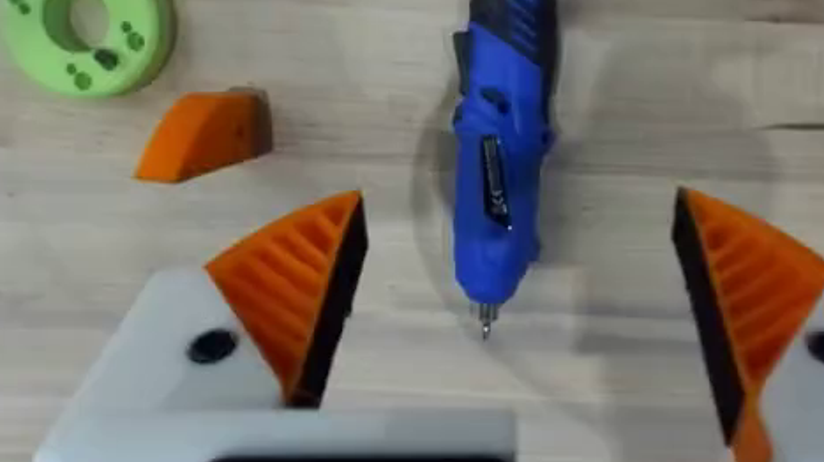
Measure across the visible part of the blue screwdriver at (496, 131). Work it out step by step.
True size ~ 5.3 cm
Endpoints: (454, 131), (552, 133)
Apparent size = sqrt((552 - 454)**2 + (133 - 131)**2) = 98 px
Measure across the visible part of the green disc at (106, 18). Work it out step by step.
True size ~ 9.0 cm
Endpoints: (2, 18), (172, 18)
Apparent size = 172 - 2 = 170 px
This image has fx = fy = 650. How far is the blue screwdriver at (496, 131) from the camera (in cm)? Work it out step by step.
Depth = focal length * true size / apparent size = 650 * 5.3 / 98 = 35.2 cm
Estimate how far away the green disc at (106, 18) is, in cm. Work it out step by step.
Depth = focal length * true size / apparent size = 650 * 9.0 / 170 = 34.4 cm
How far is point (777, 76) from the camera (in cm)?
36.9
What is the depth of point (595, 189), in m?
0.382
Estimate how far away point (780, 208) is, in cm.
38.1
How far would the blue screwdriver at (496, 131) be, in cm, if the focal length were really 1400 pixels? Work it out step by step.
Depth = focal length * true size / apparent size = 1400 * 5.3 / 98 = 75.7 cm
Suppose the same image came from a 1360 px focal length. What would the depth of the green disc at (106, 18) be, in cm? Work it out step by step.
Depth = focal length * true size / apparent size = 1360 * 9.0 / 170 = 72.0 cm
